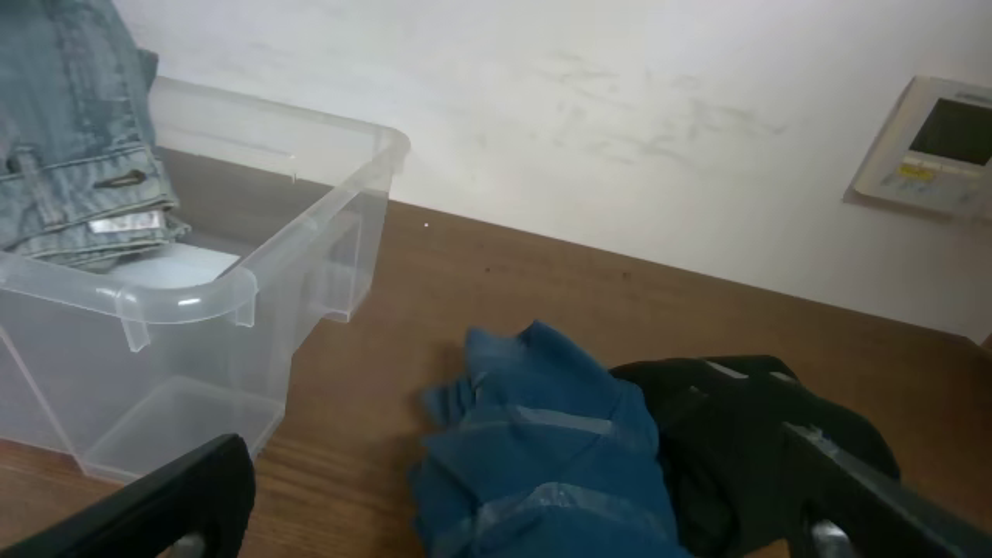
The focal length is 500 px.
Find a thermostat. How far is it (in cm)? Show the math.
Pixel: (924, 171)
Endpoints: (917, 206), (943, 79)
Size in the image = √((943 − 917)² + (206 − 79)²) = 130 px
True size ≈ 13.1 cm
Distance from the camera = focal length × true size ÷ size in the image = 500 × 13.1 ÷ 130 = 50.4 cm
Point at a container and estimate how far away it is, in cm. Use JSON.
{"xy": [146, 366], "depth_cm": 19.9}
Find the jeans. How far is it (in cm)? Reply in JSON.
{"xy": [78, 59], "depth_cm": 33.4}
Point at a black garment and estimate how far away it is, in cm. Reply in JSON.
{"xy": [721, 402], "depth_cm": 31.4}
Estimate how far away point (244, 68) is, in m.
0.588
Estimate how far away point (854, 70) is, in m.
0.498
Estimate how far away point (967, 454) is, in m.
0.420
